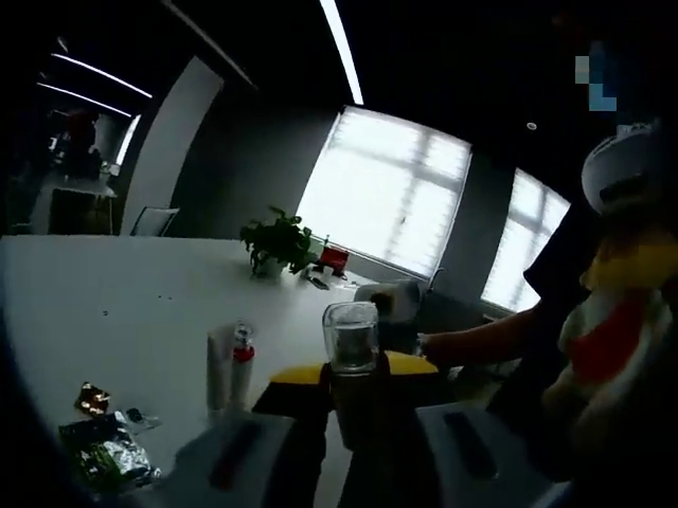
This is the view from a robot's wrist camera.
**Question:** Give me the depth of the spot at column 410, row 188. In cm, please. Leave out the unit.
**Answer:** 248.4

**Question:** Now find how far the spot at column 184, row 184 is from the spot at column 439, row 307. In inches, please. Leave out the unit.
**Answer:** 150.2

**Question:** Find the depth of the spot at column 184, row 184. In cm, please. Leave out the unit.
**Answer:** 280.0

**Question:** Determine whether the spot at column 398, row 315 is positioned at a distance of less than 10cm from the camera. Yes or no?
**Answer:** No.

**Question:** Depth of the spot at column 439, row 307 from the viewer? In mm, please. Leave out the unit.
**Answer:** 1609

